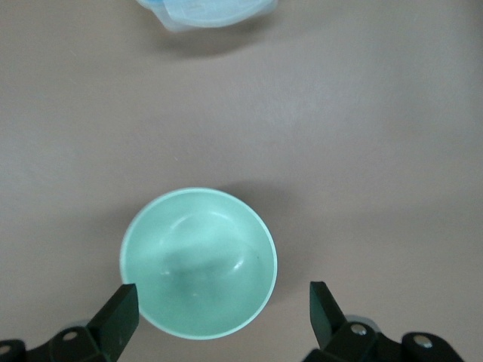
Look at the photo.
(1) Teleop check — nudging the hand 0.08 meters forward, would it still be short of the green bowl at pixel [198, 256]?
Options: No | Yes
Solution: Yes
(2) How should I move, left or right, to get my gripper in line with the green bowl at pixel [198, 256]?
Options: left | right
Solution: left
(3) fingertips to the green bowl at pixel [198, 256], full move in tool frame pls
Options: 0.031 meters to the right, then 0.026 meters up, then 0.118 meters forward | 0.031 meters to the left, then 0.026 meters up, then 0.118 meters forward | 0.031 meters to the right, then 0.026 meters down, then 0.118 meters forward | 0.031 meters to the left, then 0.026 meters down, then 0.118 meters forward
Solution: 0.031 meters to the left, then 0.026 meters down, then 0.118 meters forward
